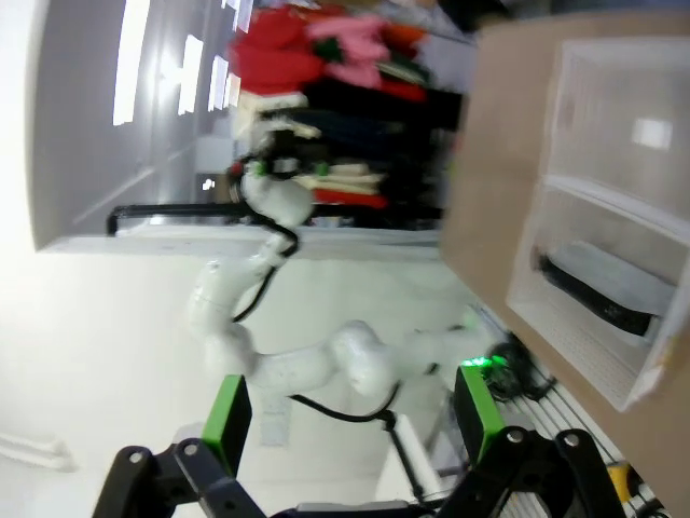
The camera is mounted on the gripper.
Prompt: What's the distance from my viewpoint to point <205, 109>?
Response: 536.2 cm

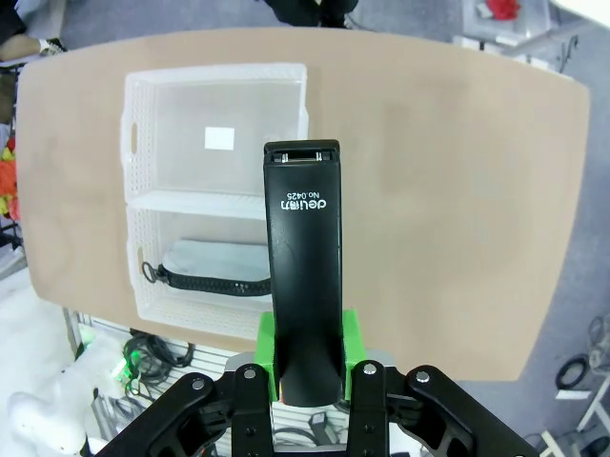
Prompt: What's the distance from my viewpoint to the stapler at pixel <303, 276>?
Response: 13.1 cm

